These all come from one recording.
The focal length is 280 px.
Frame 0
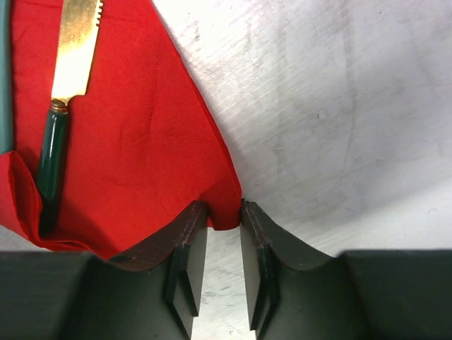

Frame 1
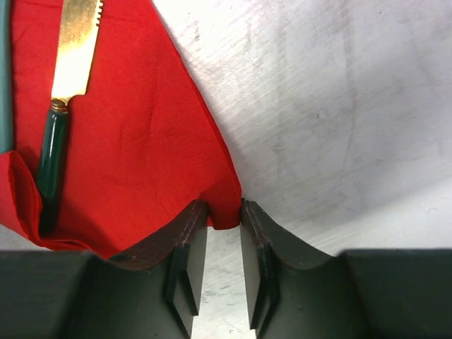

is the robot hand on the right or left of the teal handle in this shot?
right
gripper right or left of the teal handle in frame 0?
right
